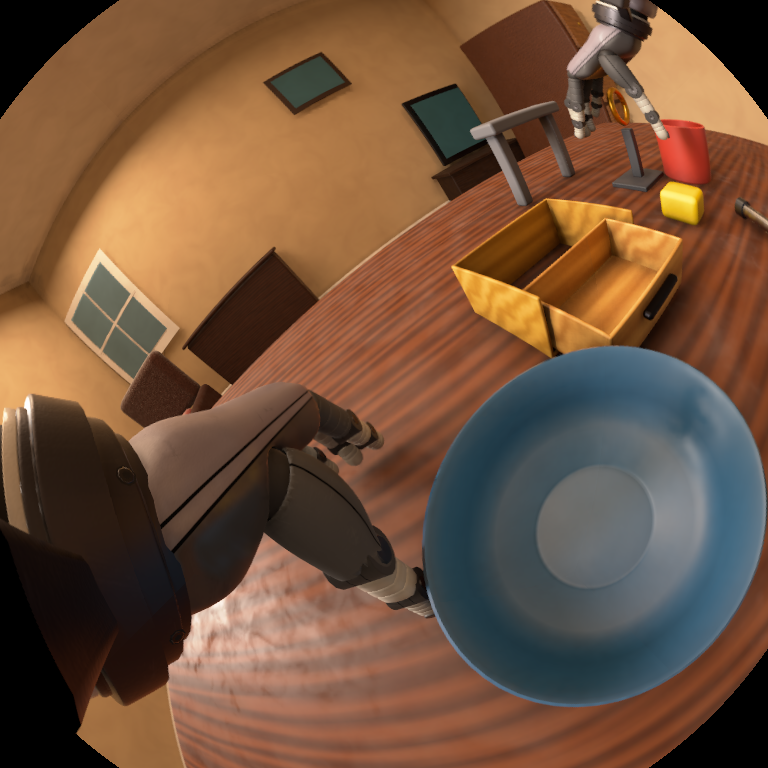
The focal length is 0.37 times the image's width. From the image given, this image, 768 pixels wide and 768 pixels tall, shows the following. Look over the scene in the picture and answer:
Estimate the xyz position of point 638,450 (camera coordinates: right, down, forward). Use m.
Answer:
(0.128, 0.033, 0.097)

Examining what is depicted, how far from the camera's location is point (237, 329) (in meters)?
2.553

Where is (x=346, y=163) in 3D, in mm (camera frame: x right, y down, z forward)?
(-405, -2379, 2365)

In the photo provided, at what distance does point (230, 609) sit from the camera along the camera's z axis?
7.42 inches

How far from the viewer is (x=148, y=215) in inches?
73.44

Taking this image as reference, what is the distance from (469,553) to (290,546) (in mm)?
85

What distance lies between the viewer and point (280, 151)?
207.2cm

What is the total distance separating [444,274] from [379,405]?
0.637 ft

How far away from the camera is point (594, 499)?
104mm

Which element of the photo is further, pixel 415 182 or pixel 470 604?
pixel 415 182

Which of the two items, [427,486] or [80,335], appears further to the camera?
[80,335]

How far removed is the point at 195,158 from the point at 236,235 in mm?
1069

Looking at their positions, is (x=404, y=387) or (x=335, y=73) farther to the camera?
(x=335, y=73)

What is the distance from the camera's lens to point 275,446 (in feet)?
0.261

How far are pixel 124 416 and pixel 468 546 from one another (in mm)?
3885

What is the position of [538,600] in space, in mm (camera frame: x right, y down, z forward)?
(70, 98, 87)

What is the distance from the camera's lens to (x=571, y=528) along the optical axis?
103 mm

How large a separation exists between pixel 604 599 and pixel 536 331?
164mm

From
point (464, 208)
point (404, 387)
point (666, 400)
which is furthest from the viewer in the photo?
point (464, 208)

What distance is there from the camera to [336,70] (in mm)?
1606

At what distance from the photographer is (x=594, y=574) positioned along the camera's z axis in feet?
0.269

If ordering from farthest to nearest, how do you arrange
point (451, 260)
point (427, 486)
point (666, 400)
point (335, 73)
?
1. point (335, 73)
2. point (451, 260)
3. point (427, 486)
4. point (666, 400)

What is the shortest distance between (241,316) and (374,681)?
2.916 m
